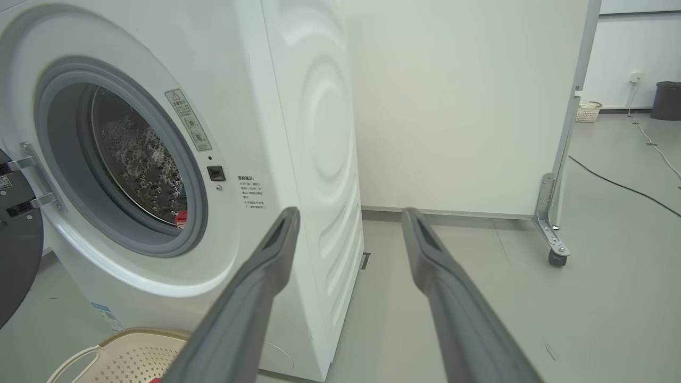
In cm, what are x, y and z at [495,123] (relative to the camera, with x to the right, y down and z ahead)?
(45.1, -24.6, 73.8)

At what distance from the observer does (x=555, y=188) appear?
2.570 feet

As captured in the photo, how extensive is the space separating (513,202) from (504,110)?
0.30 meters

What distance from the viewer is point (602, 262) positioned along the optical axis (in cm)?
73.0

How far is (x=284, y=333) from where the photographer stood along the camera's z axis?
451 mm

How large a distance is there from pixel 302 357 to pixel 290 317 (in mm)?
113

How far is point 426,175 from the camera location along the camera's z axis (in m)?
0.88

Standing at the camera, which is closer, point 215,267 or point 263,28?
point 263,28

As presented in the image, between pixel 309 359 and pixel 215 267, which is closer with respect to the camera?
pixel 215 267

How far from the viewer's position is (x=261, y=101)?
272 millimetres

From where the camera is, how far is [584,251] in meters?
0.78

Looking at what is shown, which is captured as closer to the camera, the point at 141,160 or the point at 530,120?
the point at 141,160

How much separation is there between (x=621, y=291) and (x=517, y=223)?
14.17 inches

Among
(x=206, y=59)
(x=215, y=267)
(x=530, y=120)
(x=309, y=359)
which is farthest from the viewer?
(x=530, y=120)

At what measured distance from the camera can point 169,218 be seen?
52.5cm

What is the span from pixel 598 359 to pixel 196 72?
84.8 centimetres

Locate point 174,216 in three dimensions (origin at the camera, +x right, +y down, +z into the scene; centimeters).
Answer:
(-32.5, 1.3, 52.0)

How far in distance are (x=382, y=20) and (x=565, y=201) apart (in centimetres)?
101.2

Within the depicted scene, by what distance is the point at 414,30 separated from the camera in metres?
0.68

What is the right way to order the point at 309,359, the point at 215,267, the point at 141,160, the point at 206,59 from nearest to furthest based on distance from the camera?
1. the point at 206,59
2. the point at 215,267
3. the point at 309,359
4. the point at 141,160

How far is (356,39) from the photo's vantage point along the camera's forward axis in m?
0.73

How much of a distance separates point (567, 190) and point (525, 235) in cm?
48.0

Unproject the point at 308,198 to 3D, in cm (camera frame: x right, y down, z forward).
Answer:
(-4.5, -1.8, 40.2)
